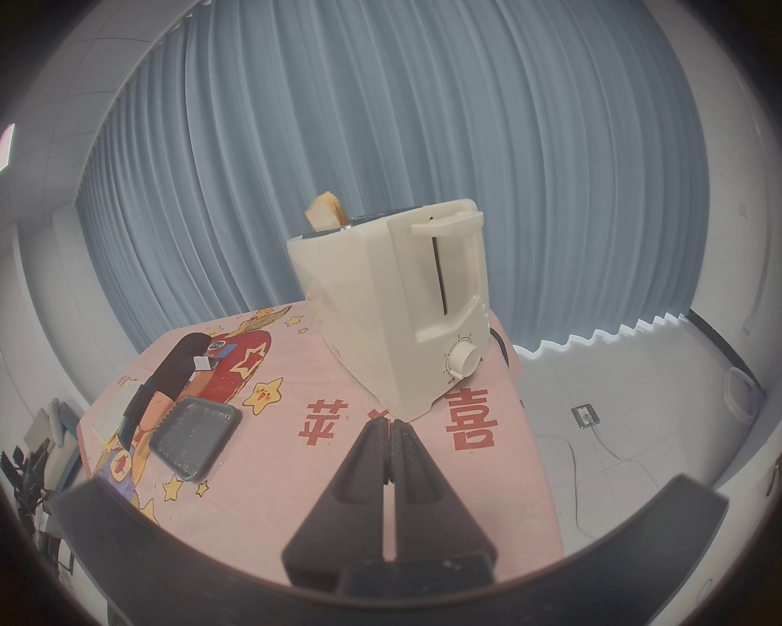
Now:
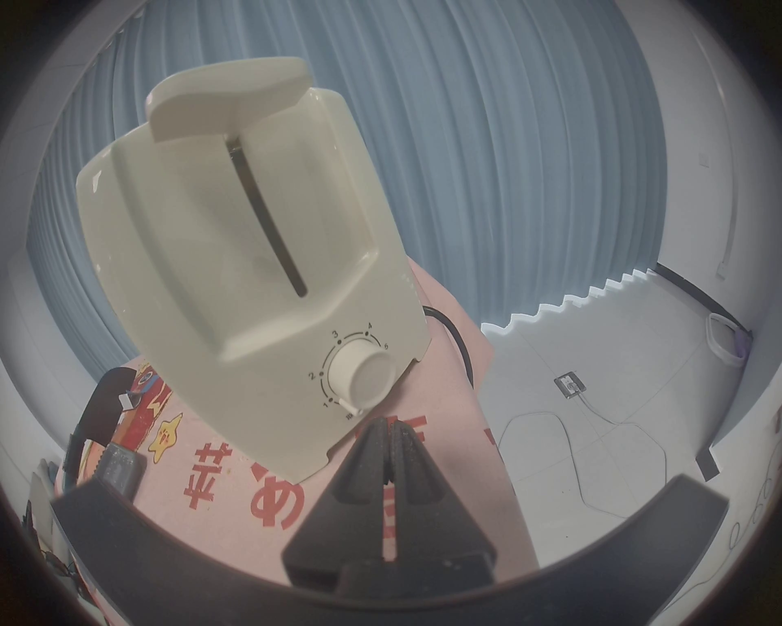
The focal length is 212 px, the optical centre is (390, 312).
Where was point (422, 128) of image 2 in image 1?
[483, 158]
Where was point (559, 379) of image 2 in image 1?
[576, 409]
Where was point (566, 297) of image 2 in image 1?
[596, 332]
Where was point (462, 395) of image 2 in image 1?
[508, 380]
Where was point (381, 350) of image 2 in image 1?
[477, 347]
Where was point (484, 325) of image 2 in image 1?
[515, 347]
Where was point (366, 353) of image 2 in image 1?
[473, 346]
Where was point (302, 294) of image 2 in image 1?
[445, 313]
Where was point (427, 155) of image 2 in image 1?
[485, 184]
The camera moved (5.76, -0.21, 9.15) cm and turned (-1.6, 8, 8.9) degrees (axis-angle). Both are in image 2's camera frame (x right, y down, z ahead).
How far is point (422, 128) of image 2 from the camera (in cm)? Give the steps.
Same point in image 1: (483, 158)
Lens distortion: too large to triangulate
Depth by eye ≈ 64.5 cm
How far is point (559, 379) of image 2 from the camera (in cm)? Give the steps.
Same point in image 1: (576, 409)
Lens distortion: too large to triangulate
Depth by eye ≈ 79.6 cm
